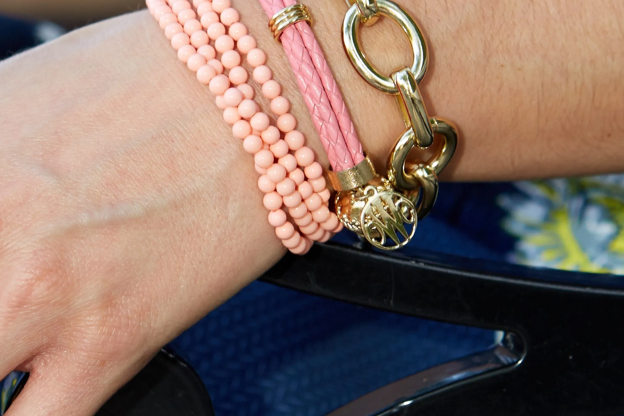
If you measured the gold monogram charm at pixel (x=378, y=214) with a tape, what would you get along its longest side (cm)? 1.7
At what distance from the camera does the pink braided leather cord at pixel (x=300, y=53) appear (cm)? 29.0
